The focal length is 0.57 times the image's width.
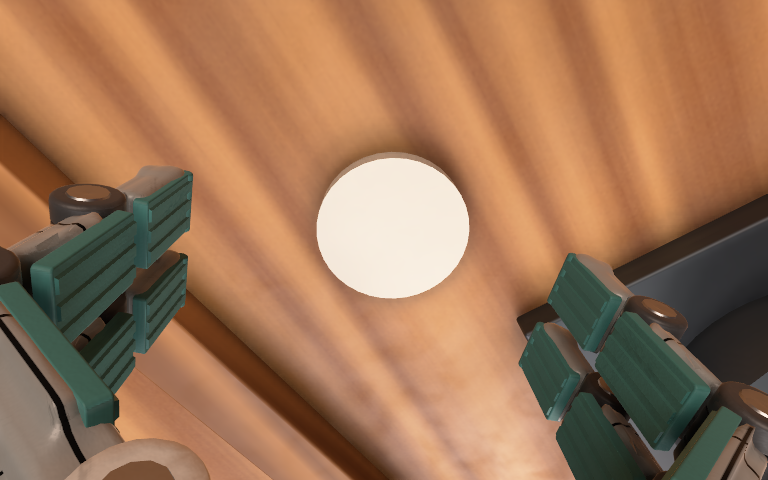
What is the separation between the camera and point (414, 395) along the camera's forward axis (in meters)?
0.28

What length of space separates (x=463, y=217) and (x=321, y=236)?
0.07 meters

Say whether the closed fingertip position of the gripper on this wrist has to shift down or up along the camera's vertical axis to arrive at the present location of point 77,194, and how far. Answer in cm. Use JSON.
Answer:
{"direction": "up", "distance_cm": 2.3}

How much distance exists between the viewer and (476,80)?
203mm

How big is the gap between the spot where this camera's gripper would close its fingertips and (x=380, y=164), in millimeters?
75

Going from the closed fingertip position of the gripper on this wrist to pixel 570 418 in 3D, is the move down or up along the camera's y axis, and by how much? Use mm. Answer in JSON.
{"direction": "down", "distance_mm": 39}

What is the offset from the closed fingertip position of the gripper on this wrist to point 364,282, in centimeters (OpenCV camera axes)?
(-0.7, 1.0, 8.3)

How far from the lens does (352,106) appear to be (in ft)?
0.68

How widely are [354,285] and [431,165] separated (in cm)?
7.4

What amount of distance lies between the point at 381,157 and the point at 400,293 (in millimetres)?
73

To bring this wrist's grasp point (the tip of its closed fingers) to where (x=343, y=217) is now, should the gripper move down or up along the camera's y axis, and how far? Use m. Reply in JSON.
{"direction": "up", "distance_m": 0.024}

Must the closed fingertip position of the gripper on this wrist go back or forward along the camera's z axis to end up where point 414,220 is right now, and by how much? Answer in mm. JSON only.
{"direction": "forward", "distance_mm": 70}

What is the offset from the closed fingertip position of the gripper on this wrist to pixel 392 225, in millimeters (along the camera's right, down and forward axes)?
(8, -20, 70)

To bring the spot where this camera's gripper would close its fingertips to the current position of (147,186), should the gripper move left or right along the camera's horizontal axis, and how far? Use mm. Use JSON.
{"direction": "left", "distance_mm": 57}

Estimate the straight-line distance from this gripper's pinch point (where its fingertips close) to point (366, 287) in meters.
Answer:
0.09

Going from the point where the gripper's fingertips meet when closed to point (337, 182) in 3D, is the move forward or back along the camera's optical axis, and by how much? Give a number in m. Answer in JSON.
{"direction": "forward", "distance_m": 0.060}

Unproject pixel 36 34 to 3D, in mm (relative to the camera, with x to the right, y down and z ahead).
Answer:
(-149, -88, 190)

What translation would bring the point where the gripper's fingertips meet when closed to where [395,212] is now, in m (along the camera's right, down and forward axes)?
(0.009, -0.026, 0.068)

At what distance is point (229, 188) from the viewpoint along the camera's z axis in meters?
0.22

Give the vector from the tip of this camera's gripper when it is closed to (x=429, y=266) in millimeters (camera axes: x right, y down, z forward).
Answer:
(27, 1, 80)
